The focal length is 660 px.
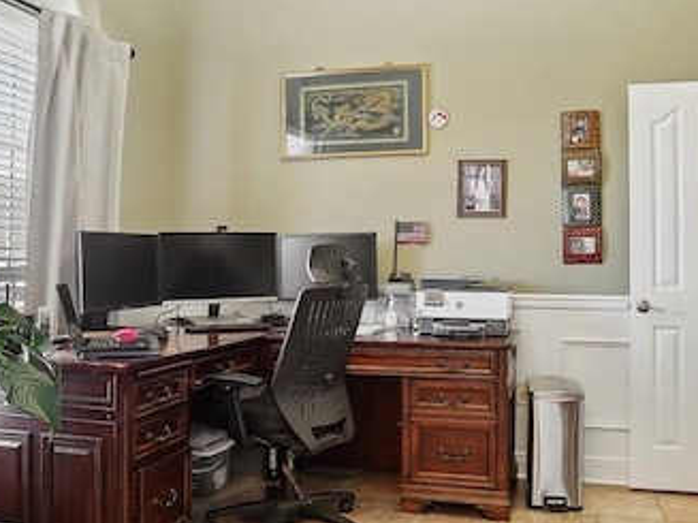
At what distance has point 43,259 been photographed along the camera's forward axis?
9.71 ft

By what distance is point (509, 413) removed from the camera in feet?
9.58

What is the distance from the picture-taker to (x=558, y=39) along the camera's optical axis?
11.3 feet

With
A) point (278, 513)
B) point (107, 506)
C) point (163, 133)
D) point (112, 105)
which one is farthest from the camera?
point (163, 133)

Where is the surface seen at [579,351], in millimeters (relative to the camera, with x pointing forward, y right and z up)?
(3348, 1224, -475)

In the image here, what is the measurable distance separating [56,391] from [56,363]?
372 millimetres

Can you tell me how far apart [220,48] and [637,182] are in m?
2.50

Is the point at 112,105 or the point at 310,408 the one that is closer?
the point at 310,408

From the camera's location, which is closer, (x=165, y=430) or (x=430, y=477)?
(x=165, y=430)

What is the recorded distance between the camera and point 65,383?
2363mm

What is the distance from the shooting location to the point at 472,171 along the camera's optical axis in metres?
3.54

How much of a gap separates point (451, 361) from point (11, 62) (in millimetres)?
2355

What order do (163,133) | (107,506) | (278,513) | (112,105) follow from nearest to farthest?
(107,506) → (278,513) → (112,105) → (163,133)

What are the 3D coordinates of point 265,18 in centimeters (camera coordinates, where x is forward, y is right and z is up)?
(394, -47, 142)

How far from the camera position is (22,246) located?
10.2 ft

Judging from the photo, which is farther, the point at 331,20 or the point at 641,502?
the point at 331,20

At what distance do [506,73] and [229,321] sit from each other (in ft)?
6.49

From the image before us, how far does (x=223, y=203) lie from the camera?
157 inches

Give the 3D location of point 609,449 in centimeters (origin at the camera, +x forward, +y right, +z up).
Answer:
(330, 137, -99)

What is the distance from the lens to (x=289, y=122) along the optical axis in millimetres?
3868

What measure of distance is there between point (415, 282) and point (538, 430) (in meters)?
1.03

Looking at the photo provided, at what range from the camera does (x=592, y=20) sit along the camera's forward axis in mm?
3406

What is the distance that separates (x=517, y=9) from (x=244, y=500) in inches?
115
